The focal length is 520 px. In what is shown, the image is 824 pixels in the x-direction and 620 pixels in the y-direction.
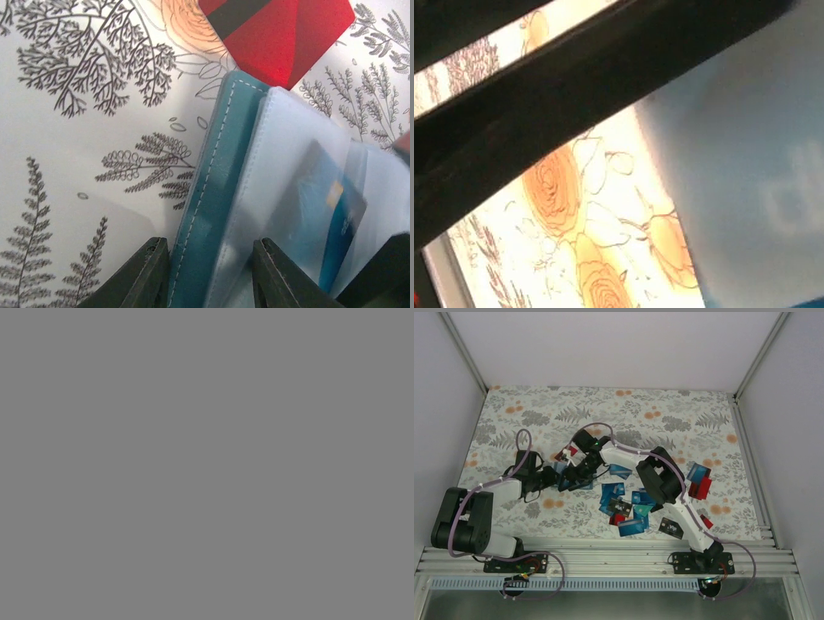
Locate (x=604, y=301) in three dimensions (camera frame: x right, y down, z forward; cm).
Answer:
(-0.4, 4.1, 14.7)

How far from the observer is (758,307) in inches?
3.85

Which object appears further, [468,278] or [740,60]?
[468,278]

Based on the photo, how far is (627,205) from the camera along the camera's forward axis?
5.05 inches

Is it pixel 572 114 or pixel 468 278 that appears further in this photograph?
pixel 468 278

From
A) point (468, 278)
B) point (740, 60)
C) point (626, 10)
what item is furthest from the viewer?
point (468, 278)

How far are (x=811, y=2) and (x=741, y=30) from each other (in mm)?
20

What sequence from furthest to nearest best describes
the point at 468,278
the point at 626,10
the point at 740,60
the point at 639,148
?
the point at 468,278, the point at 639,148, the point at 740,60, the point at 626,10

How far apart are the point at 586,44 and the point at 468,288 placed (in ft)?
0.719

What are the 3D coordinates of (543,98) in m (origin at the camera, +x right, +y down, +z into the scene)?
(-0.009, -0.007, 0.062)

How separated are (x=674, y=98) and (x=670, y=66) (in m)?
0.042

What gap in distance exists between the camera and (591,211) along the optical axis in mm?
143

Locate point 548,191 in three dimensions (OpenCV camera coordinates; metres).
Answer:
(-0.022, 0.012, 0.161)

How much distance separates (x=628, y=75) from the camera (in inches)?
2.46

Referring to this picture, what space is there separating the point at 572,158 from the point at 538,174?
24 mm

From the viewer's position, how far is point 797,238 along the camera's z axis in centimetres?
8.8

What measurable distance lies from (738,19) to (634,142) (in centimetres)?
6.2

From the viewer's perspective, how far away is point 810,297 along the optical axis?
88 millimetres

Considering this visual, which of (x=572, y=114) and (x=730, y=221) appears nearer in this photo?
(x=572, y=114)

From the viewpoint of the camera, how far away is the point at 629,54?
0.199ft

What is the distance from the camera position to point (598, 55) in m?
0.060

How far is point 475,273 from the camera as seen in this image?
0.783 feet

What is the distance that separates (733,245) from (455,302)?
21.3 cm
